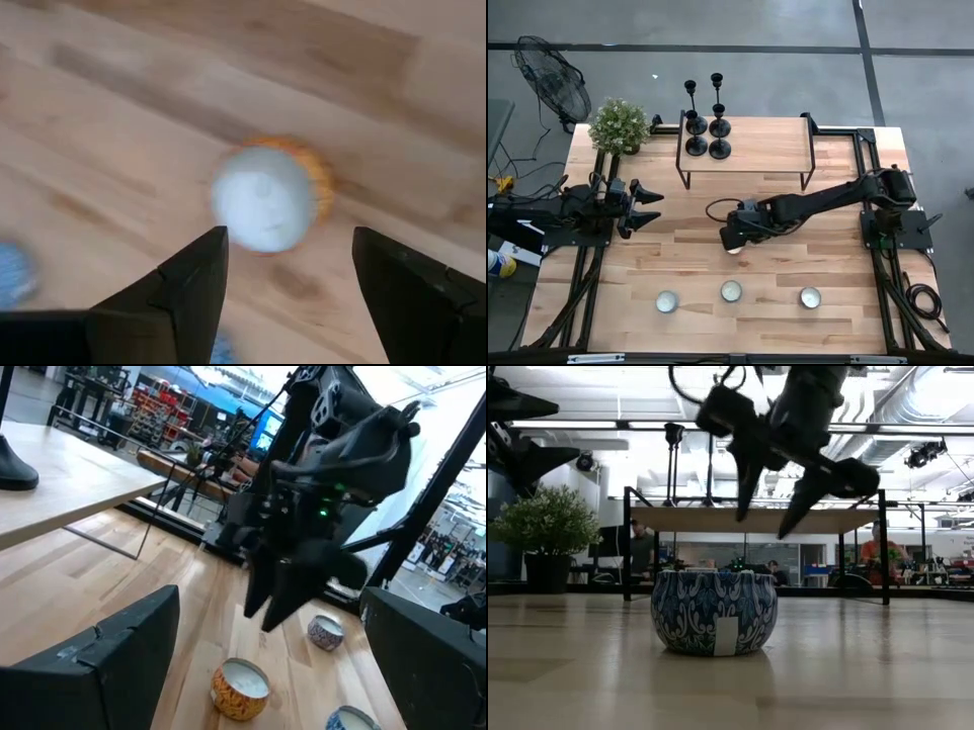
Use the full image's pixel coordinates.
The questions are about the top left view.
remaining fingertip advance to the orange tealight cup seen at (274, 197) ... 54 millimeters.
